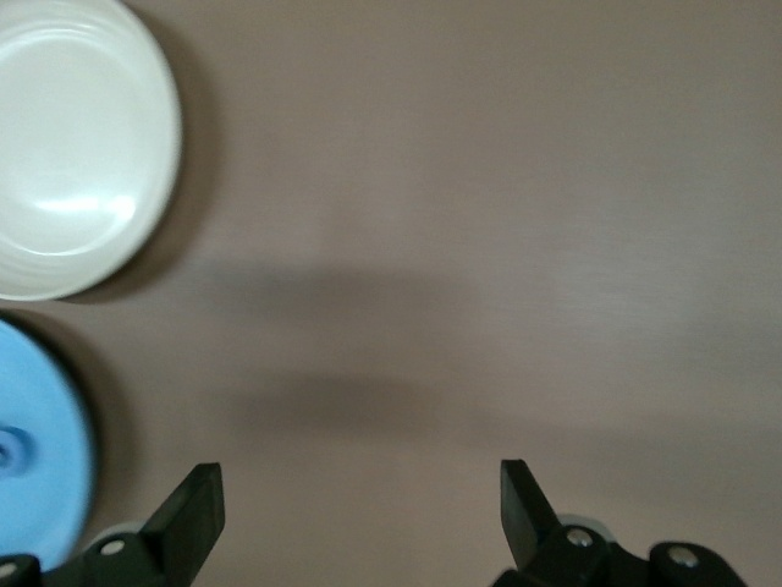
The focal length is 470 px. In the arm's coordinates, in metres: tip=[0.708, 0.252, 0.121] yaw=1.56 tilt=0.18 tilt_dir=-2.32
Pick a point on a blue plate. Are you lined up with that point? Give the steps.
Blue plate: pixel (47, 445)
Spot straight below the gripper: (401, 395)
Offset right in the picture ≈ -0.235 m
Offset up in the picture ≈ -0.036 m
Picture right, in the arm's axes = (cos(yaw), sin(yaw)) = (cos(1.56), sin(1.56)) = (0.011, 1.000)
Picture up, in the arm's axes = (-sin(yaw), cos(yaw)) = (-1.000, 0.011)
Move = offset right × picture right + offset up × picture up = -0.235 × (0.011, 1.000) + (-0.036) × (-1.000, 0.011) = (0.033, -0.235) m
Goal = tip + move = (0.708, 0.252) + (0.033, -0.235) = (0.741, 0.017) m
Length of the move = √(0.033² + (-0.235)²) = 0.237 m
Lined up (within 0.02 m)? 0.237 ≥ 0.02, so no
